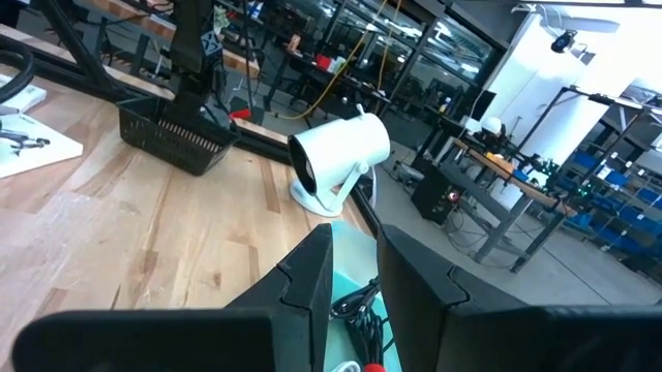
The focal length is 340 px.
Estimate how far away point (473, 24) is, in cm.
407.6
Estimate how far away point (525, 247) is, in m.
3.355
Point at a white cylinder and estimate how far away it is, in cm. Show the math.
Location: (345, 143)
Endpoints: (295, 167), (387, 134)
Span in pixels = √((387 - 295)² + (167 - 134)²) = 98 px
Physical span ≈ 17.1 cm
Distance = focal length × physical span / span in pixels = 340 × 17.1 / 98 = 59.3 cm
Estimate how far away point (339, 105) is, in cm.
406.2
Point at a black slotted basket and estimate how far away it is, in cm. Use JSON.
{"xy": [187, 141], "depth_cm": 48.2}
